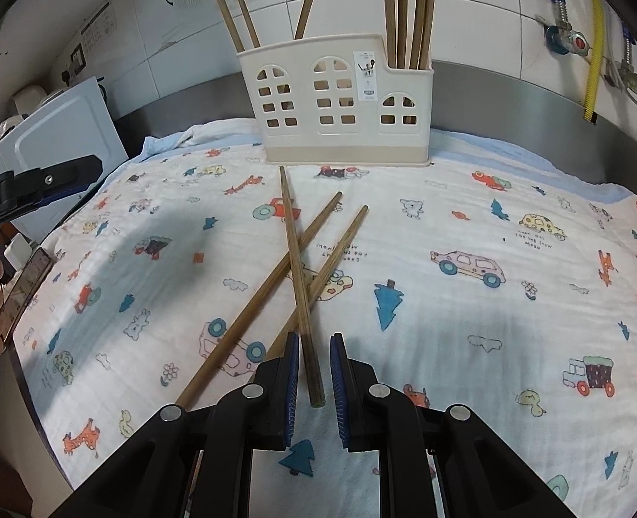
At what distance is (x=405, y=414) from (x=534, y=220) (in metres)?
0.228

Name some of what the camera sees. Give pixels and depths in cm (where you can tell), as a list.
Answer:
- cream utensil holder (338, 105): 23.2 cm
- phone (26, 287)
- top chopstick (295, 257): 17.9 cm
- cloth (485, 222): 19.1 cm

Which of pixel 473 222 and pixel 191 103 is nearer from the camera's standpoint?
pixel 473 222

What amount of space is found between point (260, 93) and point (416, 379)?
0.289 metres

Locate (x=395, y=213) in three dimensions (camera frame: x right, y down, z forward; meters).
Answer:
(0.063, -0.037, 0.209)

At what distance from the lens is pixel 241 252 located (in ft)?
0.657

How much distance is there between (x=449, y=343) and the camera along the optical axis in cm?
12.8

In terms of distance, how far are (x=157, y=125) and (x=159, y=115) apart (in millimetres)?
26

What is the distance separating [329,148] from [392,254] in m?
0.152

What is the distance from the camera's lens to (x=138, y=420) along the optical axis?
11.1 cm

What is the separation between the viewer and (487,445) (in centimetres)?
4.9

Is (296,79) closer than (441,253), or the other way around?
(441,253)

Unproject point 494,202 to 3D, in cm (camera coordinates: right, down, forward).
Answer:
(16.7, -5.6, 20.9)

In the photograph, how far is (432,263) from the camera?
0.168 meters

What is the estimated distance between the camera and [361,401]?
7.6 cm

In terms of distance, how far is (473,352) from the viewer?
12.2 centimetres

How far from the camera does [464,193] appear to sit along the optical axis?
22.2 cm

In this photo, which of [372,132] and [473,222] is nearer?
[473,222]
